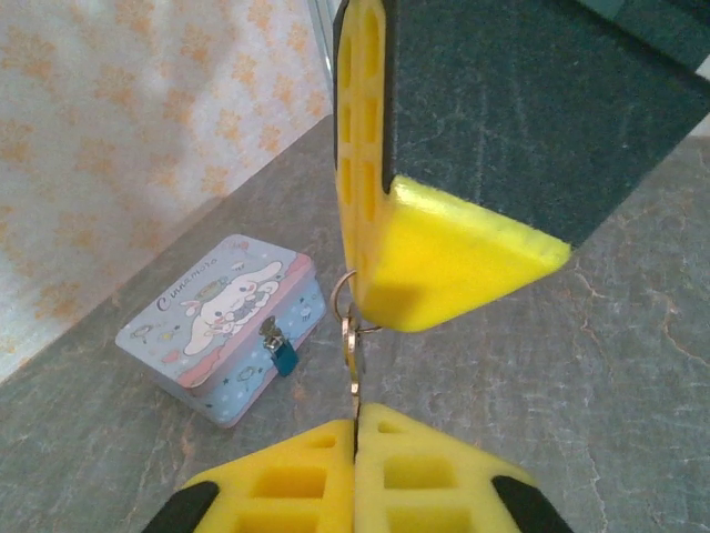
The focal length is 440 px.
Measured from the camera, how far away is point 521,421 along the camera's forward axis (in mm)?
356

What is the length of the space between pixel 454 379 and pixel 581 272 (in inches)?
7.45

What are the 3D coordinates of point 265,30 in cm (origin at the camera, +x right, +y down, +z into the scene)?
(-14.1, -39.7, 72.6)

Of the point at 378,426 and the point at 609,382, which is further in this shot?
the point at 609,382

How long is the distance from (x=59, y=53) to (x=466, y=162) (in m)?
0.600

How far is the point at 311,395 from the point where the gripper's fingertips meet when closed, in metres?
0.336

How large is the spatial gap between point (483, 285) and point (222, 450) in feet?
1.239

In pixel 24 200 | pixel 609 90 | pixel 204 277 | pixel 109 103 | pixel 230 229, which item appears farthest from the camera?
pixel 230 229

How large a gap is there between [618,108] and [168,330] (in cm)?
41.4

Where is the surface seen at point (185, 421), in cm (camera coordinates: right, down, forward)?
(-15.9, 14.9, 42.2)

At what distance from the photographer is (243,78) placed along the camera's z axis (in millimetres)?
713

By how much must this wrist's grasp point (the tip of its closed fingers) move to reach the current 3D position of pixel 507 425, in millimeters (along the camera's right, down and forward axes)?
(128, 95, 262)

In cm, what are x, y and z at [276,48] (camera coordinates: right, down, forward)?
(-12.7, -38.2, 75.6)

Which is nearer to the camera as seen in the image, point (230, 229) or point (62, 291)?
point (62, 291)

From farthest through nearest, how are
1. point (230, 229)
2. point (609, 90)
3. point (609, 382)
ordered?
point (230, 229), point (609, 382), point (609, 90)

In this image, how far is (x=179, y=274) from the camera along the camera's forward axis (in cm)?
60.1

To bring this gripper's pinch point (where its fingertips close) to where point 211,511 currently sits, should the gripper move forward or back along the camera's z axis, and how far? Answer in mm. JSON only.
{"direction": "back", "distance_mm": 36}

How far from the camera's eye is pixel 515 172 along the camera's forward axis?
6.7 centimetres

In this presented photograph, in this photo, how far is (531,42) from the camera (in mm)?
61

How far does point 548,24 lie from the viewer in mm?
61

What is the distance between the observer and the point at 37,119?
0.492 meters

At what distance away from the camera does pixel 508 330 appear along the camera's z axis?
0.424 m

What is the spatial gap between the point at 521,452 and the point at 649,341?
16.1 cm

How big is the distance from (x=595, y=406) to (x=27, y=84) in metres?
0.651

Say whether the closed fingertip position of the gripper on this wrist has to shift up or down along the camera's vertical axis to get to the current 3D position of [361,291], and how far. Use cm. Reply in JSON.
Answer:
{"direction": "up", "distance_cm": 3.0}

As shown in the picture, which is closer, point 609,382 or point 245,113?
point 609,382

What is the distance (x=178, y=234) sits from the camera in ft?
2.226
